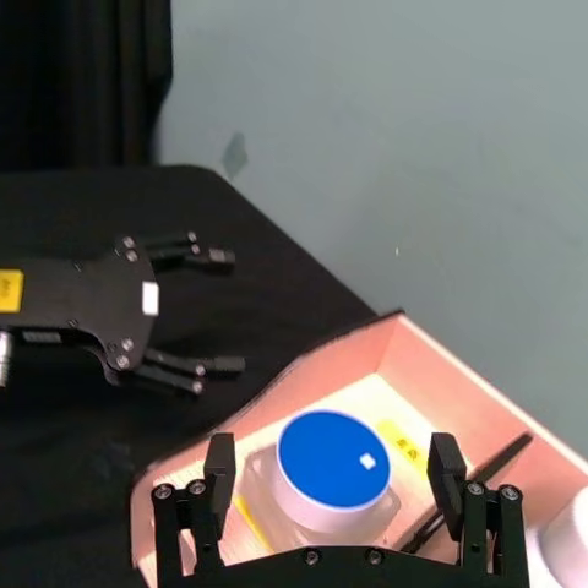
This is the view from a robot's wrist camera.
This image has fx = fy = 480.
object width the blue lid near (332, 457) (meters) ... 0.051
